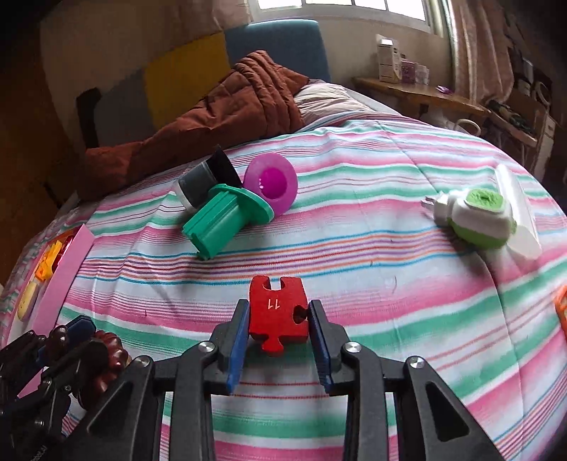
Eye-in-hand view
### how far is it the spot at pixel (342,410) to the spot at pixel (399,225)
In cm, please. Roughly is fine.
15 centimeters

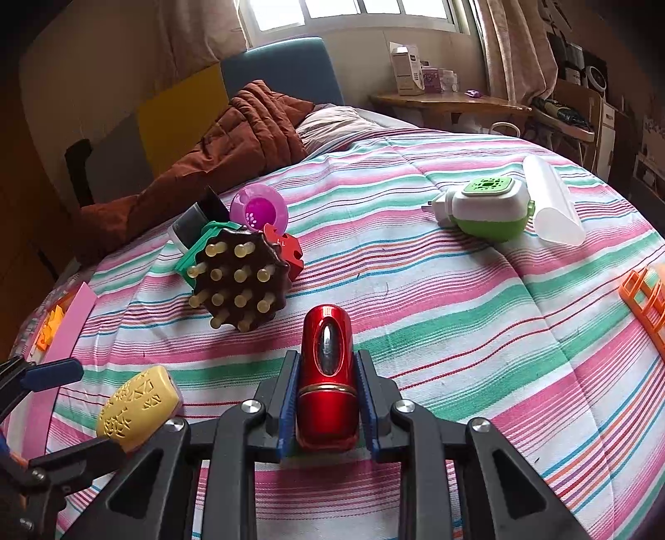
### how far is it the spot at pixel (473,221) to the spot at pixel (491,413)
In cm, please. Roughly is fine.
13 centimeters

